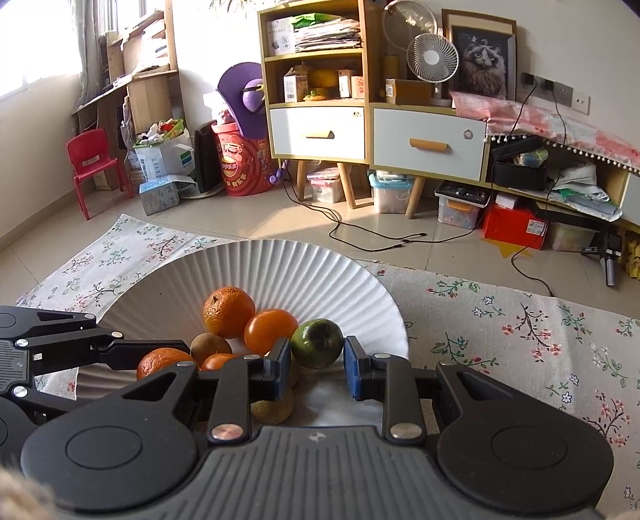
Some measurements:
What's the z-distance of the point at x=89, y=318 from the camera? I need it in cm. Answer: ~14.1 cm.
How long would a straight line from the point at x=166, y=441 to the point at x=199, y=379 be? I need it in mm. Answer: ~37 mm.
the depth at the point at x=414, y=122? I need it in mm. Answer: ~823 mm.
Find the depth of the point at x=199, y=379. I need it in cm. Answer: ~8.1 cm.
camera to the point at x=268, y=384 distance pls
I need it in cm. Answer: ~9.2 cm.
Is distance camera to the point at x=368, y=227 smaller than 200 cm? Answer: Yes.
